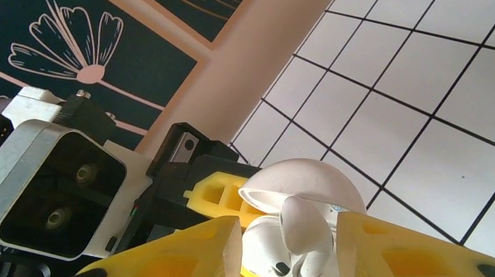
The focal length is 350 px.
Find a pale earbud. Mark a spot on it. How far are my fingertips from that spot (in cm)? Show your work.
Where the fingertips would meet: at (287, 231), depth ≈ 9.3 cm
Pale earbud: at (304, 229), depth ≈ 9.9 cm
Ahead = object depth - fingertip depth = 9.9 - 9.3 = 0.6 cm
Right of the fingertips ≈ 0.5 cm
Down from the fingertips ≈ 0.2 cm
Distance = √(ahead² + right² + down²) = √(0.6² + 0.5² + 0.2²) = 0.8 cm
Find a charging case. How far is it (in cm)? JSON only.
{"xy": [310, 179], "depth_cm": 10.7}
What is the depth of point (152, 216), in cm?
15.6
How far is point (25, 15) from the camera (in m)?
0.488
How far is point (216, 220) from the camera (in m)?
0.085
